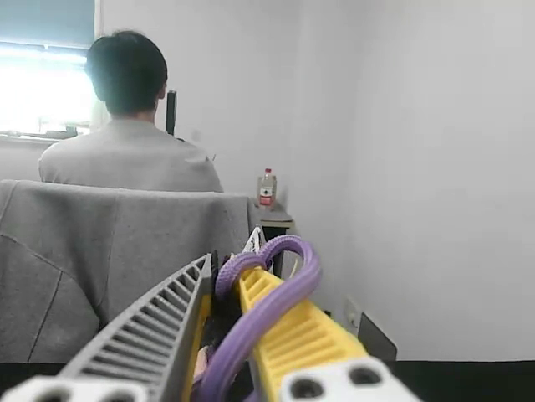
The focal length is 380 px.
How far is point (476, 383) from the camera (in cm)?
60.5
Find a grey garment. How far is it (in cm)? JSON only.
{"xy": [84, 250], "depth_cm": 68.5}
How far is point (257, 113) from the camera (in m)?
2.16
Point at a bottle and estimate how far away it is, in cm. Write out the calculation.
Position in the image: (268, 180)
Endpoints: (267, 168), (267, 209)
Size in the image = 209 - 168 = 41 px
Real size ≈ 23.5 cm
Distance = focal length * real size / size in the image = 380 * 23.5 / 41 = 217.8 cm
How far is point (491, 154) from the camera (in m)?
1.00
